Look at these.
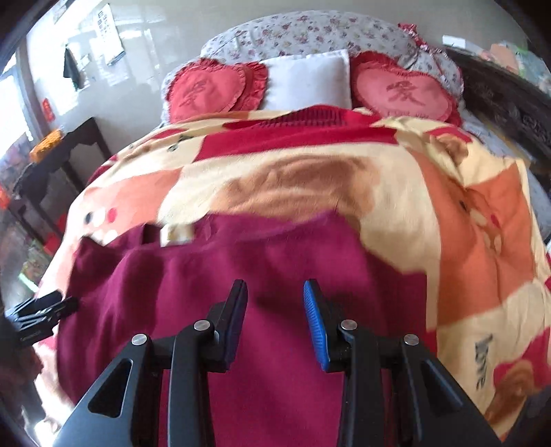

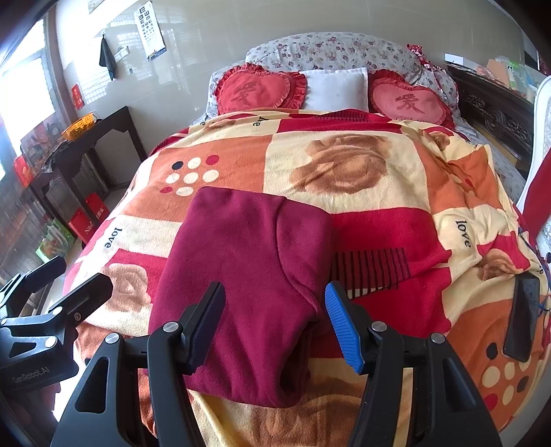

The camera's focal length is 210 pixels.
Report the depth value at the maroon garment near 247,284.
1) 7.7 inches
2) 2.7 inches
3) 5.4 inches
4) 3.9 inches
1
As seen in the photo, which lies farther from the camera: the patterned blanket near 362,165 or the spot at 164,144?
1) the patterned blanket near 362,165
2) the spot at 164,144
2
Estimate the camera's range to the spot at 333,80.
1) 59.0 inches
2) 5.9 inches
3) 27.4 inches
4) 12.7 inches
3
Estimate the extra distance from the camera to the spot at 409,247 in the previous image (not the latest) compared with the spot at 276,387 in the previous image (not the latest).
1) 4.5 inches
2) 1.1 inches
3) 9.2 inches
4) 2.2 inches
4
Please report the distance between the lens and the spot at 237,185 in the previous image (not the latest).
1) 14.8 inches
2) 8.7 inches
2
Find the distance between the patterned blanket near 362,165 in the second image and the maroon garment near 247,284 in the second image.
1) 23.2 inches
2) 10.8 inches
2
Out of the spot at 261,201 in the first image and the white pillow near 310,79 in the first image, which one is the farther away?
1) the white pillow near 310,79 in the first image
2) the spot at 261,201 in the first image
1
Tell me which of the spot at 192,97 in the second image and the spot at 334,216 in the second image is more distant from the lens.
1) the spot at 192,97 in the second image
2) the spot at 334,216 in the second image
1
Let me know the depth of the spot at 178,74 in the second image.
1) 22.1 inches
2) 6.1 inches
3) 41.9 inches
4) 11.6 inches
3
